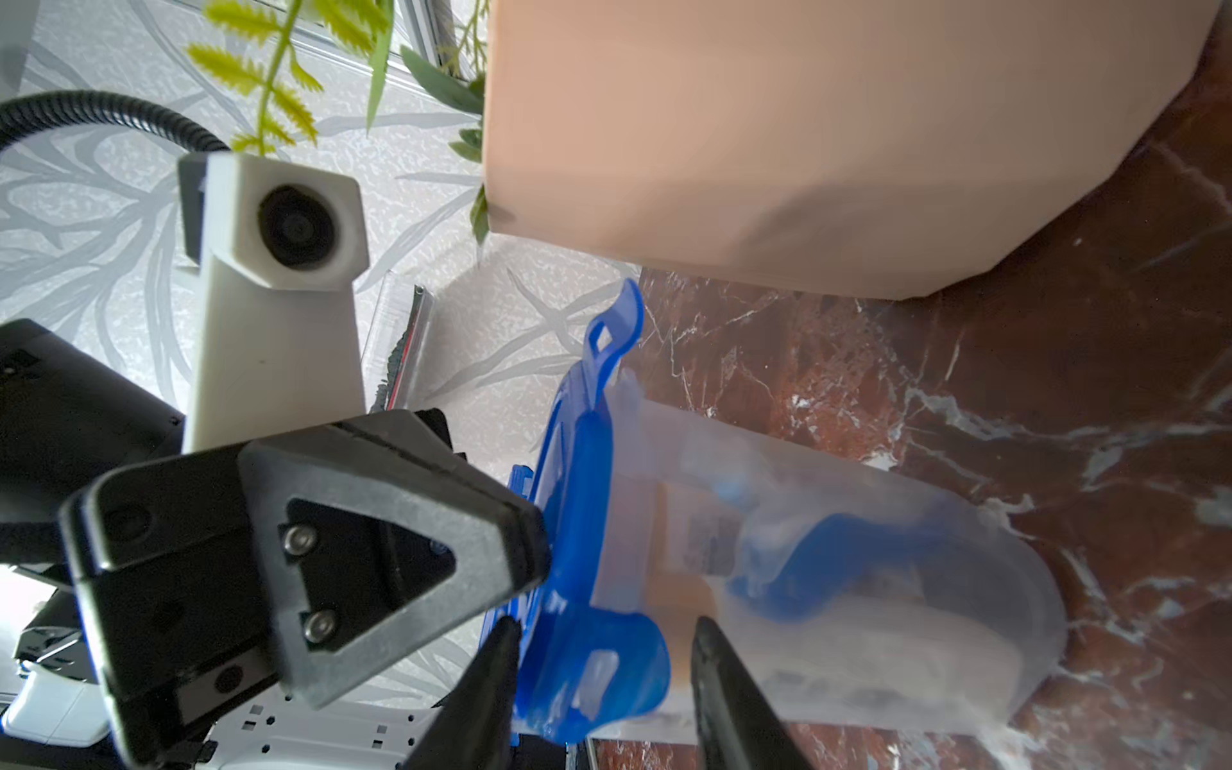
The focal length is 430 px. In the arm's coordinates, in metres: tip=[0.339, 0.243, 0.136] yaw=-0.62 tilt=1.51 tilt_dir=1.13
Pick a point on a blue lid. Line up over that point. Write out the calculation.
Blue lid: at (581, 480)
Spot straight below the gripper: (604, 634)
Gap right in the image ≈ 0.023 m (as if seen from straight overhead; perspective puts the point's pixel left of the landing spot)
Gap up in the image ≈ 0.018 m
Image right, in the arm's axes = (cos(yaw), sin(yaw)) = (cos(-0.62), sin(-0.62)) = (0.814, -0.581)
Image up, in the arm's axes = (-sin(yaw), cos(yaw)) = (0.581, 0.814)
Move = gap right × image right + gap up × image up = 0.023 × (0.814, -0.581) + 0.018 × (0.581, 0.814) = (0.029, 0.001) m
New position = tip + move = (0.339, 0.243) + (0.029, 0.001) = (0.368, 0.244) m
Distance to move = √(0.029² + 0.001²) = 0.029 m
Lined up before moving (within 0.02 m)? 0.029 ≥ 0.02, so no
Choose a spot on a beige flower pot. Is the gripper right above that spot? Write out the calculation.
Beige flower pot: at (799, 134)
Spot straight below the gripper: (604, 634)
Gap right in the image ≈ 0.090 m
Gap up in the image ≈ 0.084 m
Image right, in the arm's axes = (cos(yaw), sin(yaw)) = (cos(-0.62), sin(-0.62)) = (0.814, -0.581)
Image up, in the arm's axes = (-sin(yaw), cos(yaw)) = (0.581, 0.814)
Move = gap right × image right + gap up × image up = 0.090 × (0.814, -0.581) + 0.084 × (0.581, 0.814) = (0.122, 0.016) m
New position = tip + move = (0.339, 0.243) + (0.122, 0.016) = (0.461, 0.259) m
Distance to move = √(0.122² + 0.016²) = 0.123 m
Lined up (within 0.02 m)? 0.123 ≥ 0.02, so no
